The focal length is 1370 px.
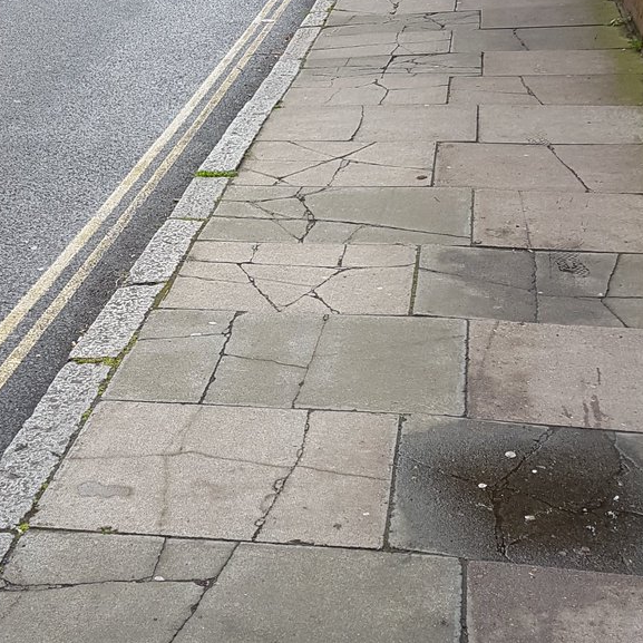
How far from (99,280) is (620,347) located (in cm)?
198

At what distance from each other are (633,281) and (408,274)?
2.65 ft

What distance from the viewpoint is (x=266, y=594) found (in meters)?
3.19

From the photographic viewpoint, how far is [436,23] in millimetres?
9420

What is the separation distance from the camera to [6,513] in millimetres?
3548

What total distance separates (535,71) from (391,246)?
3064mm

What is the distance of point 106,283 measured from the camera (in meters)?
5.22

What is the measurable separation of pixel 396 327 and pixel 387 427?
72 centimetres

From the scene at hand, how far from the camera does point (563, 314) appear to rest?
475 cm

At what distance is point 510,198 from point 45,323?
2148mm

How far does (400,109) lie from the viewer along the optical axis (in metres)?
7.30

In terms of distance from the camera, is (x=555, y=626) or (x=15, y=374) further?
(x=15, y=374)

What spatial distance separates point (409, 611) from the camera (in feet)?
10.3

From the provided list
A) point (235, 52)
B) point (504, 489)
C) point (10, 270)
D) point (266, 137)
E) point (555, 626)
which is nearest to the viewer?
point (555, 626)

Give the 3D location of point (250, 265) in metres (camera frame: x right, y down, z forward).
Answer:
(-0.27, -0.21, 5.21)

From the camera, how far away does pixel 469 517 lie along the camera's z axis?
3529mm

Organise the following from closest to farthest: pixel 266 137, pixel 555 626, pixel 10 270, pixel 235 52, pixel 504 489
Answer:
pixel 555 626
pixel 504 489
pixel 10 270
pixel 266 137
pixel 235 52

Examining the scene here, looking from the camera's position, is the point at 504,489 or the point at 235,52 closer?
the point at 504,489

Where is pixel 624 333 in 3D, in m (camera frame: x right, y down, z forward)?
(1.00, 0.04, 4.60)

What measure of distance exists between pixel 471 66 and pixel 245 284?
3.68m

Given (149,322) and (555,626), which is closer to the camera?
(555,626)

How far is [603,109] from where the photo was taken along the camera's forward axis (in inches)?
284

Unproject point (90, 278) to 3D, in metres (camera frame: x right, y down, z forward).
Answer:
(-0.90, -0.17, 5.26)
